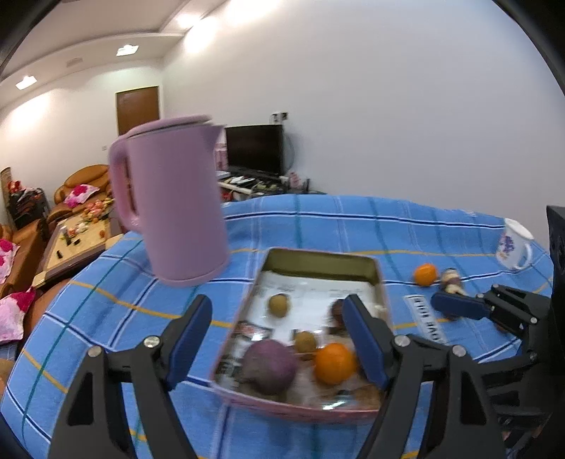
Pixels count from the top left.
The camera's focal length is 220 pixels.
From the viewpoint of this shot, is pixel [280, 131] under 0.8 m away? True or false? false
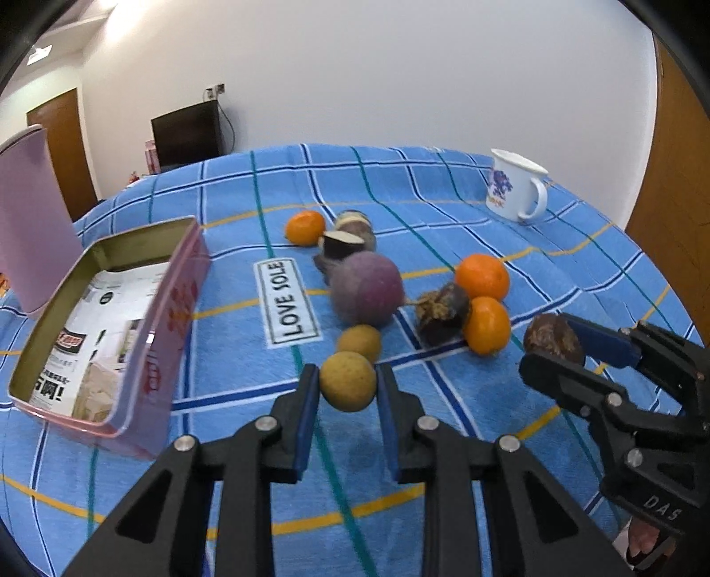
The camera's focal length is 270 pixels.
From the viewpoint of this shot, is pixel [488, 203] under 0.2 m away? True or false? false
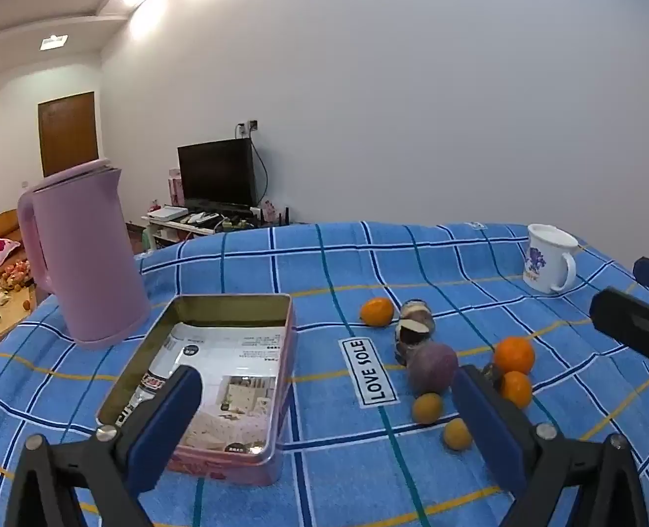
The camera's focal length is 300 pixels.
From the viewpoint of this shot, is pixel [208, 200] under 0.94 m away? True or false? false
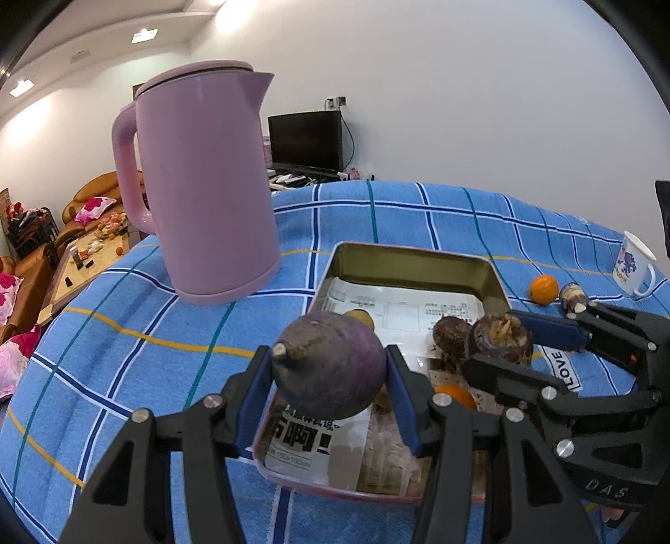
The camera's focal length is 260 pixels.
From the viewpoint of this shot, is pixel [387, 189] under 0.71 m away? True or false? true
